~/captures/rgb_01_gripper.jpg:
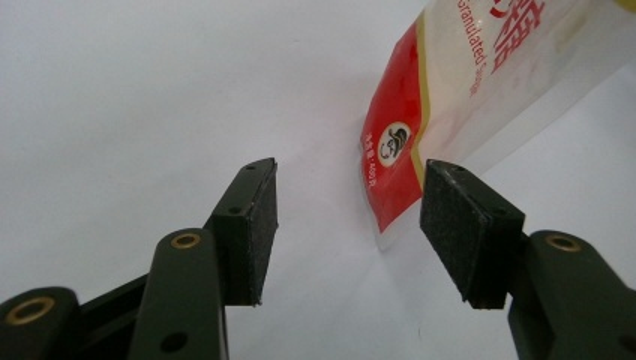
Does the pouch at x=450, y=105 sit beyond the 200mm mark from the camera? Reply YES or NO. NO
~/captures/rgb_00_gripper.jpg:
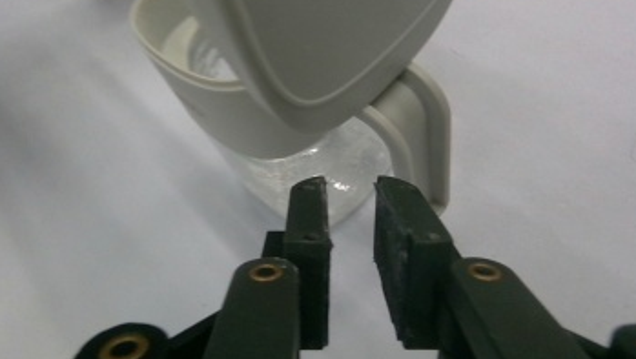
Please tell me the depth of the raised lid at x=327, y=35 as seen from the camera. 82mm
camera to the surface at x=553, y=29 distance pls 227mm
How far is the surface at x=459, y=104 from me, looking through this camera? 214mm
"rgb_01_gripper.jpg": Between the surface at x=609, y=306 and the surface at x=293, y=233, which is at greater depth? the surface at x=293, y=233
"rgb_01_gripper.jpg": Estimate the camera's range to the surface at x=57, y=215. 148mm
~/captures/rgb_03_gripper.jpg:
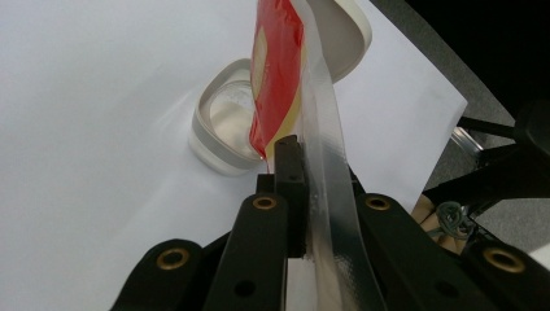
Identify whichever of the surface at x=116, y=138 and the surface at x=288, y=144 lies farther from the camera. the surface at x=116, y=138
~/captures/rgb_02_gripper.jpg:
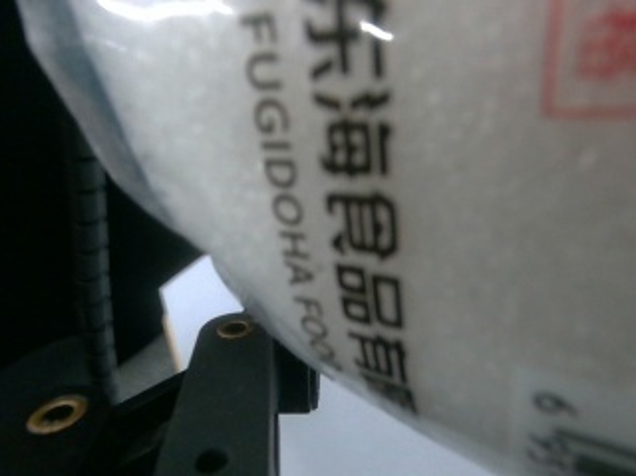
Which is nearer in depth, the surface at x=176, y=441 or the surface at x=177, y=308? the surface at x=176, y=441
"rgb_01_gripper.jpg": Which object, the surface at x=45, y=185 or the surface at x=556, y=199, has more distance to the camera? the surface at x=556, y=199
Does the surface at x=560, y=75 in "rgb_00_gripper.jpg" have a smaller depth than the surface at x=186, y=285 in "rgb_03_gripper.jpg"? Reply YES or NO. NO
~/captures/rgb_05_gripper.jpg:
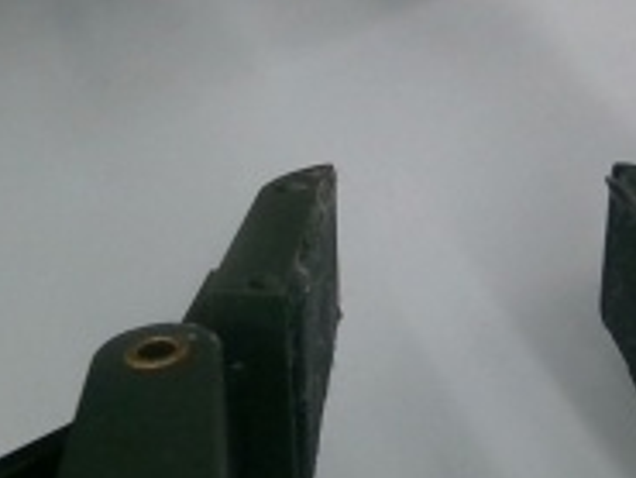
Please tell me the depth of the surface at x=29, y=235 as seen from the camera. 279mm
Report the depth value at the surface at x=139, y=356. 74mm
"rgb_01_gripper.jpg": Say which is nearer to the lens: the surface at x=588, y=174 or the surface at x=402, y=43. the surface at x=402, y=43
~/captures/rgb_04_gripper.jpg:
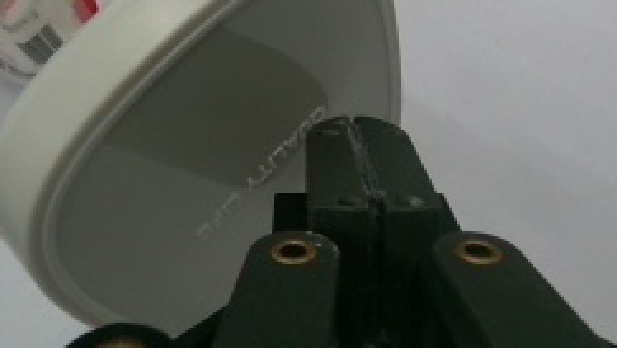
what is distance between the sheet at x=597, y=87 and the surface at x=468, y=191 79mm
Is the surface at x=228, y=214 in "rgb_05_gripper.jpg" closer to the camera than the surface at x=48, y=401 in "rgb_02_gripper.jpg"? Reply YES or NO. NO
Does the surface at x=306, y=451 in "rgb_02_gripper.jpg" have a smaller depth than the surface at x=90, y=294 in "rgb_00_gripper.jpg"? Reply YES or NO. NO
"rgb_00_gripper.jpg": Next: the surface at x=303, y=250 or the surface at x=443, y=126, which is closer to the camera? the surface at x=303, y=250
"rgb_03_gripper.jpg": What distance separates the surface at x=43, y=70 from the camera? 264mm
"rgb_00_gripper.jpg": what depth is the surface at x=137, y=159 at 245mm
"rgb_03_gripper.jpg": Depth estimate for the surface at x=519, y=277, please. 55mm
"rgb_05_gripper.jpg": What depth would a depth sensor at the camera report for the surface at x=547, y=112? 240mm
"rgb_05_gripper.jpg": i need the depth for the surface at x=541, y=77 249mm
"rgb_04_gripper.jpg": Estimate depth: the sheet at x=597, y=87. 249mm
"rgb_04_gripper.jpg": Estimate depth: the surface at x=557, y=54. 264mm
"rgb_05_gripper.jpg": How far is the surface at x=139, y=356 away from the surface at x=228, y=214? 184mm
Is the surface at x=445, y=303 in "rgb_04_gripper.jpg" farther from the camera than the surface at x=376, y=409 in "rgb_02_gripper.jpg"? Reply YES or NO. NO
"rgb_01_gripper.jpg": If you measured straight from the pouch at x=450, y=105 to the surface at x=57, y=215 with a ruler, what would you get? 180mm
